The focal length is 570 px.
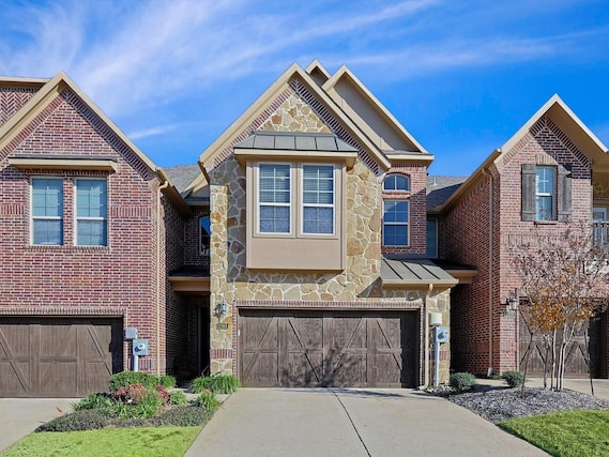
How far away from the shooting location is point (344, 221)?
47.3 feet

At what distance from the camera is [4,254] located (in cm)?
1388

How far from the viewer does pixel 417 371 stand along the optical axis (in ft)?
48.3

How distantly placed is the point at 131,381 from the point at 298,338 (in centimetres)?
465

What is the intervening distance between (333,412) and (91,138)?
29.4 feet

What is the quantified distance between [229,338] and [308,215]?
3753 millimetres

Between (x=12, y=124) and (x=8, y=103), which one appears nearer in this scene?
(x=12, y=124)

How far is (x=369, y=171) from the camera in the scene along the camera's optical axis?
49.5 ft

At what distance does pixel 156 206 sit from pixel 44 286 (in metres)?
3.34

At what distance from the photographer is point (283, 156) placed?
1410 cm

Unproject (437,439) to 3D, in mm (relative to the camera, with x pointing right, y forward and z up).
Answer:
(2161, 9201, -3432)

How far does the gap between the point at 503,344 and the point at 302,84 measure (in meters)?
9.04

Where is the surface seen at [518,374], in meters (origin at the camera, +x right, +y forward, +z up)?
(5.02, 13.23, -3.41)

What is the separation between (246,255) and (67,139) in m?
5.36

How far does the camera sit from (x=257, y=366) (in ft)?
48.2

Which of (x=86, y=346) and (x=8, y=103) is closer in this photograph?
(x=86, y=346)

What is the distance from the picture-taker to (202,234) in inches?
720

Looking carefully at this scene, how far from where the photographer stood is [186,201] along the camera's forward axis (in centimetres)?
1772

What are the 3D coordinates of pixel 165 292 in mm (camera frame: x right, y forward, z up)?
(-3732, 15198, -1723)

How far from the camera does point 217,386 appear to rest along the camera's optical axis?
44.9 ft
